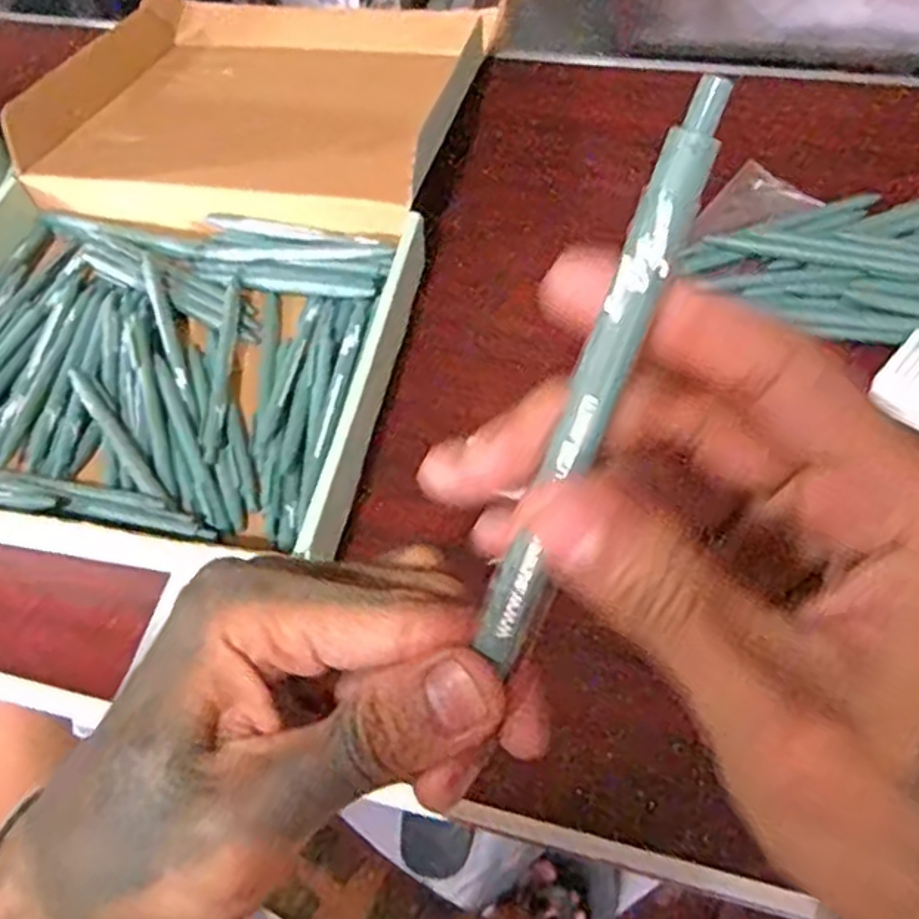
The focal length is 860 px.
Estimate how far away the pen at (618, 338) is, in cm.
17.5
